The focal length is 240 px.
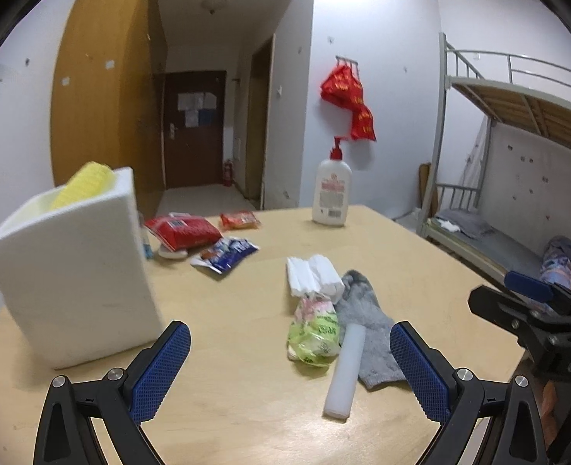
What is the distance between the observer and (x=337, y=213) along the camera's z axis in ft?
1.691

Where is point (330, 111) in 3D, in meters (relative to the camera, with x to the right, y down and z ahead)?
(0.321, -0.885, 1.561)

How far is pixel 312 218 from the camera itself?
0.547 meters

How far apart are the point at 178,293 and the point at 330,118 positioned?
1654mm

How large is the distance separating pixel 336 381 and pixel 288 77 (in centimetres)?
206.2

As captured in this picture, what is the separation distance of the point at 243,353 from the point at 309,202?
1.644 metres

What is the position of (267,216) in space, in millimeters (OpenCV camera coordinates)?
(-43, -39, 566)

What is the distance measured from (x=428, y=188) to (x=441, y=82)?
2.465 ft

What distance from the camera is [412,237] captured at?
1.675 ft

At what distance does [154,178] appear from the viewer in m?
2.617

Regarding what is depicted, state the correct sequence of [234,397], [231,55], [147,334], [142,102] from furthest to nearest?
[231,55] > [142,102] > [147,334] > [234,397]

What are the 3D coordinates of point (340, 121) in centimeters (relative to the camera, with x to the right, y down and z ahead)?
(40.2, -83.3, 161.7)

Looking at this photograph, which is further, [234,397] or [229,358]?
[229,358]

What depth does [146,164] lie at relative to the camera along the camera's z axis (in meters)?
2.110

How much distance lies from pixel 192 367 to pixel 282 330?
0.107 meters

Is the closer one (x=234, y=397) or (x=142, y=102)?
(x=234, y=397)

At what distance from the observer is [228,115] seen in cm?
361.4

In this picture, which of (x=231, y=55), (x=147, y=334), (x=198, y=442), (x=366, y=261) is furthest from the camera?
(x=231, y=55)

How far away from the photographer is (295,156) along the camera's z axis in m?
1.749

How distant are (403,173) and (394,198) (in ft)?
0.893

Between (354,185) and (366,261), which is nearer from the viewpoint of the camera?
(366,261)

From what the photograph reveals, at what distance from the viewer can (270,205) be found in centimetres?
237.0

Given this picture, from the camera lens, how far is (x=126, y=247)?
165 mm
